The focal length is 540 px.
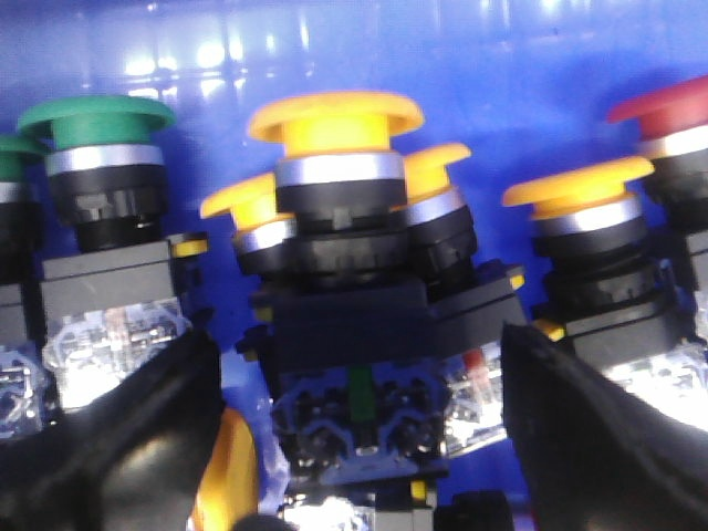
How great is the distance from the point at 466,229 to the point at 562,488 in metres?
0.07

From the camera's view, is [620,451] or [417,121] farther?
[417,121]

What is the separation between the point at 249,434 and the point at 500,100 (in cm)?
12.2

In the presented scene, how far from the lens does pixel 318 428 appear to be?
11.0cm

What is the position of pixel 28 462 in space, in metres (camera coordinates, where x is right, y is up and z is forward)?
(-0.039, -0.026, 0.066)

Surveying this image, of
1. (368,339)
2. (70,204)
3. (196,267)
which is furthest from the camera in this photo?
(196,267)

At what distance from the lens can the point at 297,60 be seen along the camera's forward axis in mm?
165

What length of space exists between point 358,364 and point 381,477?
0.075 ft

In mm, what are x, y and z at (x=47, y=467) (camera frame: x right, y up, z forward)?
(-36, -26, 65)

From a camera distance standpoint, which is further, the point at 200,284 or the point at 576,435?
the point at 200,284

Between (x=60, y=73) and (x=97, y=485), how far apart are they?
0.14 m

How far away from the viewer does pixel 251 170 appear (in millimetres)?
164

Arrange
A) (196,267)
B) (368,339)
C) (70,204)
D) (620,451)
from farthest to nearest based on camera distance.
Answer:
1. (196,267)
2. (70,204)
3. (368,339)
4. (620,451)

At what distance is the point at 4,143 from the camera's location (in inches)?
5.23

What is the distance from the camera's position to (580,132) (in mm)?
167

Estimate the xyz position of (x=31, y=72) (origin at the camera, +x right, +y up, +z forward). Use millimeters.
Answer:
(-95, 50, 161)

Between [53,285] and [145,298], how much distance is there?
0.02 m

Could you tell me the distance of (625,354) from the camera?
0.14m

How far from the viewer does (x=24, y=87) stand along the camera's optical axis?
6.36 inches

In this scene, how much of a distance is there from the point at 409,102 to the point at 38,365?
0.357 ft

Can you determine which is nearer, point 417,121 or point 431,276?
point 417,121

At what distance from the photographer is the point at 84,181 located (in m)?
0.13

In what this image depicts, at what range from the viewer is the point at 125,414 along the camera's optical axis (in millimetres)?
79
